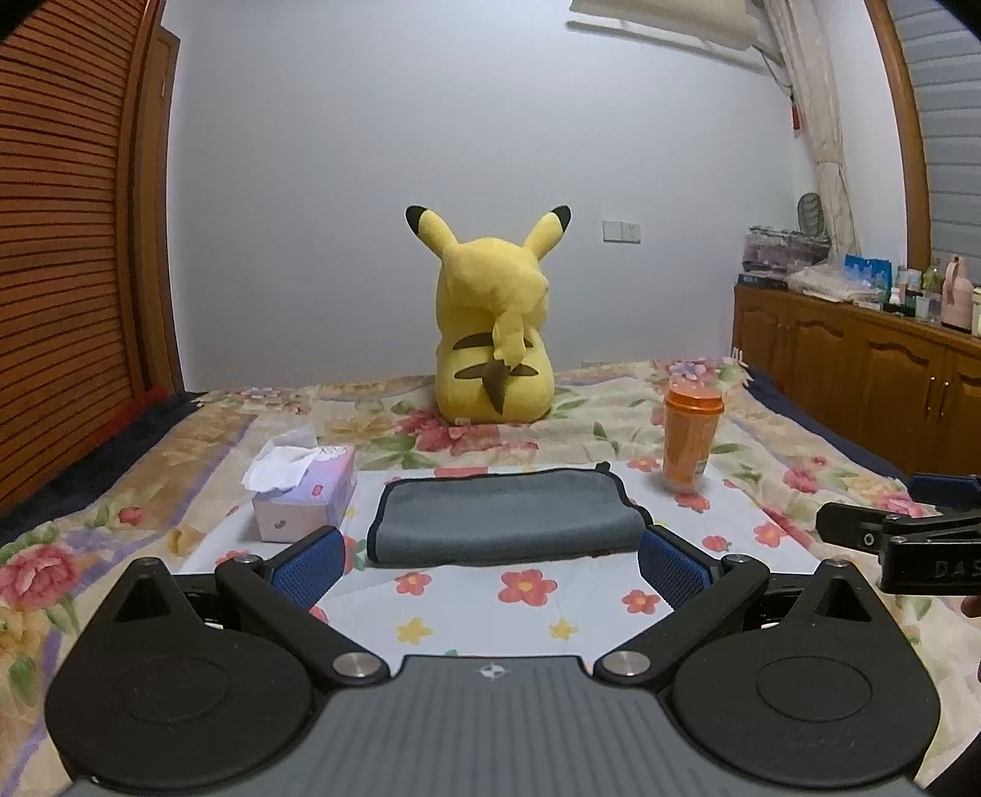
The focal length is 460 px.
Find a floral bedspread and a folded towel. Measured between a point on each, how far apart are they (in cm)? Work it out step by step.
Floral bedspread: pixel (183, 454), depth: about 65.6 cm
Folded towel: pixel (504, 517), depth: about 50.3 cm
Difference in the image plane: about 55.5 cm
Depth difference = 65.6 - 50.3 = 15.3 cm
Total distance = sqrt(difference in the image plane^2 + depth difference^2) = sqrt(55.5^2 + 15.3^2) = 57.6 cm
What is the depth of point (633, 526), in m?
0.460
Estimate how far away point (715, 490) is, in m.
0.577
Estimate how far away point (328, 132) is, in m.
1.474
